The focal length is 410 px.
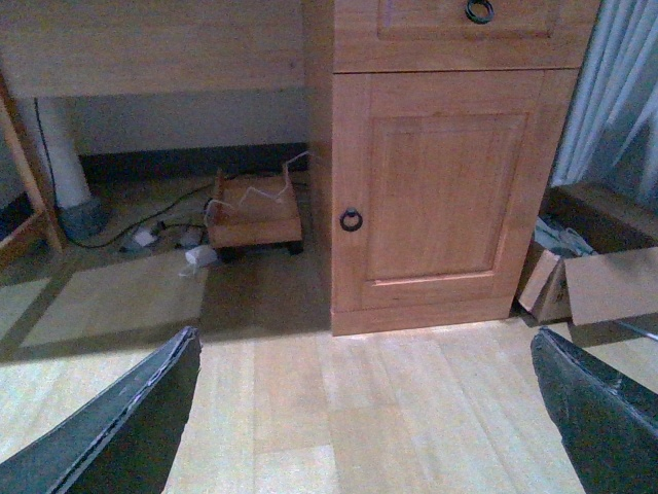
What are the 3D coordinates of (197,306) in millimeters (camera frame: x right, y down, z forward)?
(-323, 133, 1004)

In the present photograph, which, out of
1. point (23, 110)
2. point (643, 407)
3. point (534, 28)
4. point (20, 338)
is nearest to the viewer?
point (643, 407)

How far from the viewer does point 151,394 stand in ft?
0.252

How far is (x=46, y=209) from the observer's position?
123.0 cm

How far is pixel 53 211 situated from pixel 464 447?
1.303m

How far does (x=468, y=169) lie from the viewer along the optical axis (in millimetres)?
734

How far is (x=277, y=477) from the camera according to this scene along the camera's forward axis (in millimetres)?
633

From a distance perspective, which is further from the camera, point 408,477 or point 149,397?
point 408,477

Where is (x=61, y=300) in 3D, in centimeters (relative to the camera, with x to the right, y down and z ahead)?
(-68.0, 12.2, 102.8)

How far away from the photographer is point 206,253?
3.936 feet

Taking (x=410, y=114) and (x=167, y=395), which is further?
(x=410, y=114)

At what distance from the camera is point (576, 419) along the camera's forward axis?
84 millimetres

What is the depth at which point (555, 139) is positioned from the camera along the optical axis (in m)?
0.723

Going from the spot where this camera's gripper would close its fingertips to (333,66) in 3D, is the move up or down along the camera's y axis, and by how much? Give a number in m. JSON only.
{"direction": "up", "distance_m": 0.308}

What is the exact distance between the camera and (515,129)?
70.8 centimetres

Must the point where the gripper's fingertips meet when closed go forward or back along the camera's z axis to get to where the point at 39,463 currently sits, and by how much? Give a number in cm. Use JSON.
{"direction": "back", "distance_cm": 3.9}

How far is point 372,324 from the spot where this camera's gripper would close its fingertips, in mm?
770

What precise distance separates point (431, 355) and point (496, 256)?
0.244 m

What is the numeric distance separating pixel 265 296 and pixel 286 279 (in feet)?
0.280

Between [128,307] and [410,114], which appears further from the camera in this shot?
[128,307]

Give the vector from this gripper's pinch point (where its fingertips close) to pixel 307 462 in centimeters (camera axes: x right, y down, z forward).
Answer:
(-4.2, 31.5, 55.2)

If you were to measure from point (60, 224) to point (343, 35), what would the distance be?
1146 mm

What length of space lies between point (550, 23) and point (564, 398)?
0.725 meters

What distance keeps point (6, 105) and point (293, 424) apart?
1.109 metres

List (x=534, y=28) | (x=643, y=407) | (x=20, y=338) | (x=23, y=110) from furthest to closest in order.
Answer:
(x=23, y=110) → (x=20, y=338) → (x=534, y=28) → (x=643, y=407)

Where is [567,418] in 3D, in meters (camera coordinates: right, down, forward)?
(0.051, 0.036, 0.087)

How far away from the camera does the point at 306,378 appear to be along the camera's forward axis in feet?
2.647
